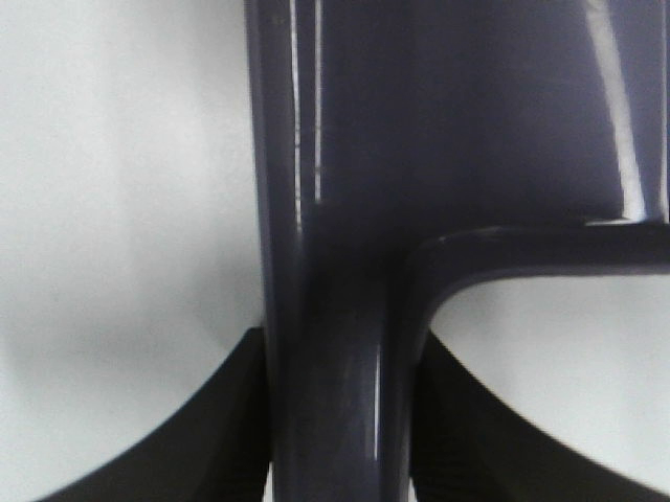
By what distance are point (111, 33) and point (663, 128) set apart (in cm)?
11.7

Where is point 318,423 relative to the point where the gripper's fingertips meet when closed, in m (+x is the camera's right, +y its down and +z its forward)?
(-0.003, 0.014, 0.001)

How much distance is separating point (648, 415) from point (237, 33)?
141mm

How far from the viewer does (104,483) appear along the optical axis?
0.207ft

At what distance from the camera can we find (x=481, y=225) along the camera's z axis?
0.117 metres

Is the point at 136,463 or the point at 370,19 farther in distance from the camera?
the point at 370,19

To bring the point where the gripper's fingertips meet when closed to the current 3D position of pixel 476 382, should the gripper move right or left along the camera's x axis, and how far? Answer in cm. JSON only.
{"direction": "right", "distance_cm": 2.5}

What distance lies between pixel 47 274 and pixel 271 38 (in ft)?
0.244

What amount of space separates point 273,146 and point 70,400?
3.31 inches

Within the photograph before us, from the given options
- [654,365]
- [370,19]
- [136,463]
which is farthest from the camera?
[654,365]

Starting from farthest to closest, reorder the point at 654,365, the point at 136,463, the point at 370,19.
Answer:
the point at 654,365
the point at 370,19
the point at 136,463

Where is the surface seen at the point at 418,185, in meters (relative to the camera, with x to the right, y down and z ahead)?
(0.019, -0.009, 0.114)

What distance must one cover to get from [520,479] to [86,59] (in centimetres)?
10.6

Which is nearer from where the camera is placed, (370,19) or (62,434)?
(370,19)

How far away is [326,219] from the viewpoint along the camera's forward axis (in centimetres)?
11.5

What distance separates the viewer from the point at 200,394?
8.7 centimetres

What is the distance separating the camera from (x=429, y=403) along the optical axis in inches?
3.68

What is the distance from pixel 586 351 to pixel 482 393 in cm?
5.9

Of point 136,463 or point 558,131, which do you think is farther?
point 558,131

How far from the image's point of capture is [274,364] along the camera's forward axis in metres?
0.118

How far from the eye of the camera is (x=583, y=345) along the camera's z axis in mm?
131

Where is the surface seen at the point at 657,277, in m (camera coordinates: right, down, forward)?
(0.078, 0.012, 0.125)

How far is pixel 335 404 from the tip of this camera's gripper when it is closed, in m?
0.010

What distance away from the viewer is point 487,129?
11.1 centimetres

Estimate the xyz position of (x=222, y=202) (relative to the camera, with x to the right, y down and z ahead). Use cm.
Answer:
(-2.5, -0.6, 11.6)

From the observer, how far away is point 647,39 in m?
0.107

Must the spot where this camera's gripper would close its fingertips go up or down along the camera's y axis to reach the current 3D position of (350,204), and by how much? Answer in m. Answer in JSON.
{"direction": "up", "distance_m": 0.037}
